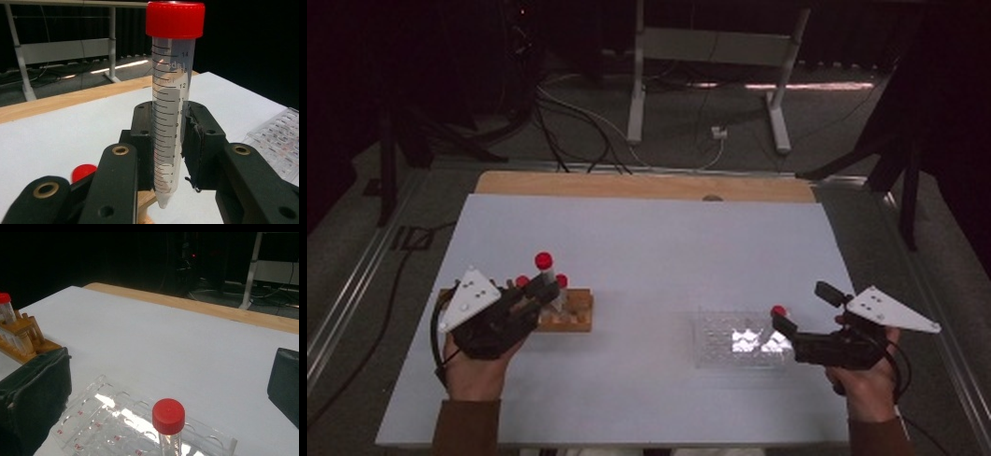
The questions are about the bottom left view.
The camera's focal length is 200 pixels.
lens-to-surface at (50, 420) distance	7.2 cm
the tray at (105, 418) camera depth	19.3 cm
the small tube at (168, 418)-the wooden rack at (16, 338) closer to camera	the small tube
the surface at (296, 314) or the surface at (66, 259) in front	the surface at (66, 259)
